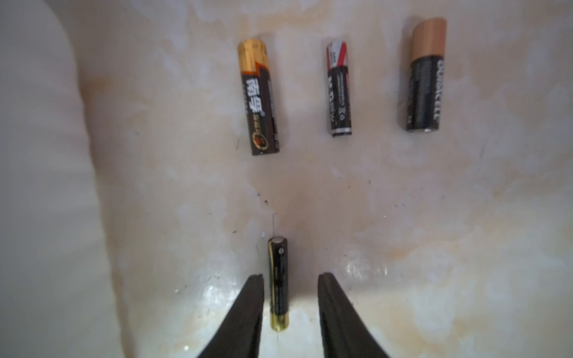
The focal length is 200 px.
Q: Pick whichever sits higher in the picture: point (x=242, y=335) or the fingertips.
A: the fingertips
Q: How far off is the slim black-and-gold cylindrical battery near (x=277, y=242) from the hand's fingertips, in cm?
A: 2.1
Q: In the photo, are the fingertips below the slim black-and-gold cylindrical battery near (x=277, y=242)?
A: yes
